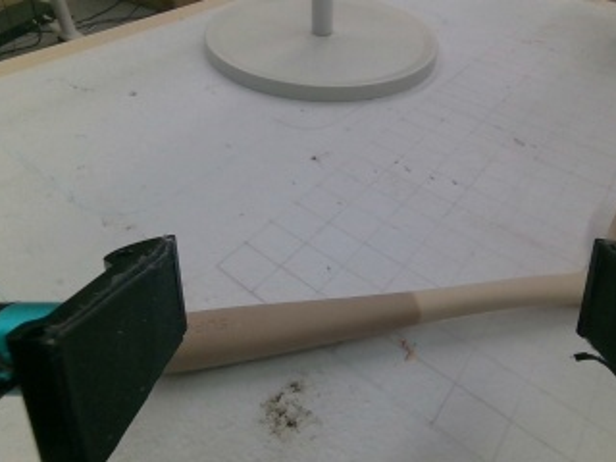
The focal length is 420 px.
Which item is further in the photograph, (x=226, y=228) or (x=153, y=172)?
(x=153, y=172)

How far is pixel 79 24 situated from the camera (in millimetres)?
1860

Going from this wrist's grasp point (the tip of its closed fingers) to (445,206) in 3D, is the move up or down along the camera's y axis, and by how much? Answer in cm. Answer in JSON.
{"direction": "up", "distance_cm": 2.2}

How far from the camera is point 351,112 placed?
1.021 feet

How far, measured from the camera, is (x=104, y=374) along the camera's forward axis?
0.218ft

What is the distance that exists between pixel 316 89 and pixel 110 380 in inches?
11.06

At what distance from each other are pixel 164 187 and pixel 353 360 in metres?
0.15

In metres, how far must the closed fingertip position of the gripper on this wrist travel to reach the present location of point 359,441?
0.08

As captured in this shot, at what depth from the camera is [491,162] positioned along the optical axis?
0.27m

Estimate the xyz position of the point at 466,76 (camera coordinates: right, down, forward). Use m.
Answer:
(0.141, -0.138, 0.361)

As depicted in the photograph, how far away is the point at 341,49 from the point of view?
35.9cm

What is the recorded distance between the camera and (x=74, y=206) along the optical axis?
23.4cm

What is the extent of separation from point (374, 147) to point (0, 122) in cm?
24.9

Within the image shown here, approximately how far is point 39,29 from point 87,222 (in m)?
2.05

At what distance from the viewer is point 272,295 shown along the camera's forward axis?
0.641 feet

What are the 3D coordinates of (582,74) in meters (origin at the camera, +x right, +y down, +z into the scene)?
(0.259, -0.148, 0.374)

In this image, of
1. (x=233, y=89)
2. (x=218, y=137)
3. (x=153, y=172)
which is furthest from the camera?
(x=233, y=89)

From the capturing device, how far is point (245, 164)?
0.865 feet

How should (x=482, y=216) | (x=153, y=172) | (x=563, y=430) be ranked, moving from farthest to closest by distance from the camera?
(x=153, y=172) → (x=482, y=216) → (x=563, y=430)

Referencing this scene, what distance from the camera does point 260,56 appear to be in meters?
0.34

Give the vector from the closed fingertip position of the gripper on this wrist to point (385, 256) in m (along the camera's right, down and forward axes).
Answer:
(0.022, 0.006, 0.100)

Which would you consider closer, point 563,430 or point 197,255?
point 563,430

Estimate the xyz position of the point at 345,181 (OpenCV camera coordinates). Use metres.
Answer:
(0.023, -0.030, 0.254)

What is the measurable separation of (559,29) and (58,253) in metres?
0.53

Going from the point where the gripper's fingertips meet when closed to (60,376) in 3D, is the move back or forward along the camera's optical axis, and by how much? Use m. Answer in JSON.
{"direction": "back", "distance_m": 0.054}

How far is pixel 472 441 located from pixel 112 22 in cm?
221.2

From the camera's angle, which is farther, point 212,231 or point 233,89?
point 233,89
